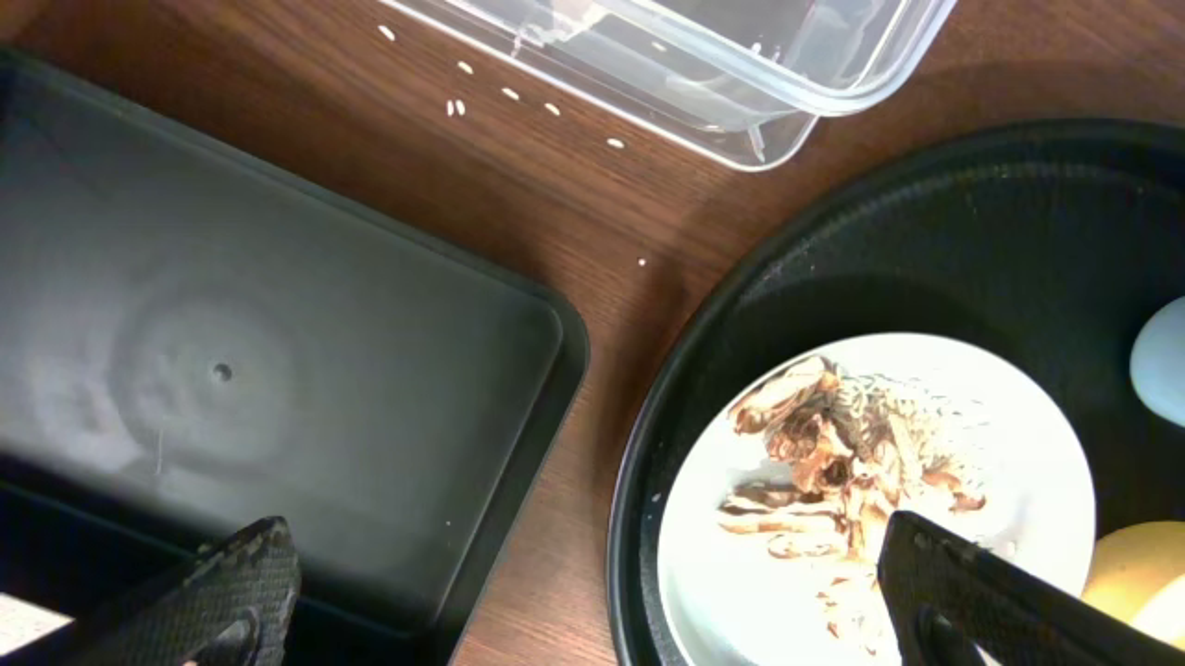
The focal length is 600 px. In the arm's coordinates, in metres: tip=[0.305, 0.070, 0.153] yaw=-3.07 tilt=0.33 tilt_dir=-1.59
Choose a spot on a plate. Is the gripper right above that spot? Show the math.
Plate: at (1037, 461)
Spot straight below the gripper: (581, 369)
Gap right in the image ≈ 0.199 m
Gap up in the image ≈ -0.040 m
Image right, in the arm's axes = (cos(yaw), sin(yaw)) = (cos(-3.07), sin(-3.07)) = (-0.997, -0.072)
Image up, in the arm's axes = (-sin(yaw), cos(yaw)) = (0.072, -0.997)
Move = gap right × image right + gap up × image up = 0.199 × (-0.997, -0.072) + (-0.040) × (0.072, -0.997) = (-0.201, 0.026) m
New position = tip + move = (0.305, 0.070) + (-0.201, 0.026) = (0.104, 0.096) m
Length of the move = √((-0.201)² + 0.026²) = 0.203 m
Lined up (within 0.02 m)? 0.203 ≥ 0.02, so no
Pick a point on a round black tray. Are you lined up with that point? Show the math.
Round black tray: at (743, 295)
Spot straight below the gripper: (581, 369)
Gap right in the image ≈ 0.066 m
Gap up in the image ≈ 0.030 m
Image right, in the arm's axes = (cos(yaw), sin(yaw)) = (cos(-3.07), sin(-3.07)) = (-0.997, -0.072)
Image up, in the arm's axes = (-sin(yaw), cos(yaw)) = (0.072, -0.997)
Move = gap right × image right + gap up × image up = 0.066 × (-0.997, -0.072) + 0.030 × (0.072, -0.997) = (-0.064, -0.035) m
New position = tip + move = (0.305, 0.070) + (-0.064, -0.035) = (0.241, 0.035) m
Length of the move = √((-0.064)² + (-0.035)²) = 0.073 m
Lined up (within 0.02 m)? 0.073 ≥ 0.02, so no
